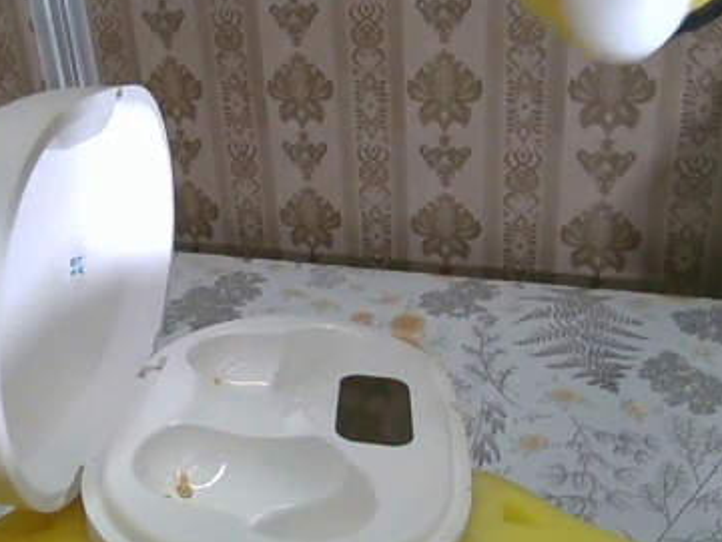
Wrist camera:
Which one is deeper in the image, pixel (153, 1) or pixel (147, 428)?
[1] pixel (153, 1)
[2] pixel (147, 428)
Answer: [1]
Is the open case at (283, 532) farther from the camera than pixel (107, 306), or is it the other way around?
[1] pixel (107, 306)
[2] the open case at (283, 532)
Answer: [1]
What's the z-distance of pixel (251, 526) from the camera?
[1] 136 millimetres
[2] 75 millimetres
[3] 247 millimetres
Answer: [2]
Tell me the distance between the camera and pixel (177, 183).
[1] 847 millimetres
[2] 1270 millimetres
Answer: [1]
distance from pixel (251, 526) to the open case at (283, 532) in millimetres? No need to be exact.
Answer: 4 millimetres
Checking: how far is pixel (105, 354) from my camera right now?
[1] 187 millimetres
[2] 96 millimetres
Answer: [2]
